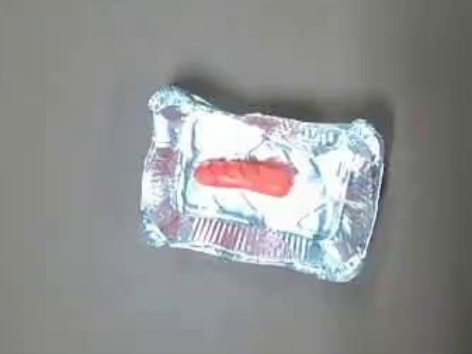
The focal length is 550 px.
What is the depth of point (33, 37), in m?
0.535
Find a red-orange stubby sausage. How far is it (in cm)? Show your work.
Pixel: (245, 177)
Edges: (198, 165), (292, 181)
Apparent size = sqrt((292 - 198)^2 + (181 - 165)^2) = 95 px
True size: about 9.2 cm
Distance from the camera = focal length * true size / apparent size = 550 * 9.2 / 95 = 53.3 cm
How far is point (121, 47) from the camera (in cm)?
53.2
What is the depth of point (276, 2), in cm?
51.4
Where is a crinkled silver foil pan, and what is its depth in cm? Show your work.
Pixel: (335, 252)
Edges: (144, 165), (377, 205)
Apparent size = sqrt((377 - 144)^2 + (205 - 165)^2) = 236 px
True size: about 22.0 cm
Distance from the camera = focal length * true size / apparent size = 550 * 22.0 / 236 = 51.3 cm
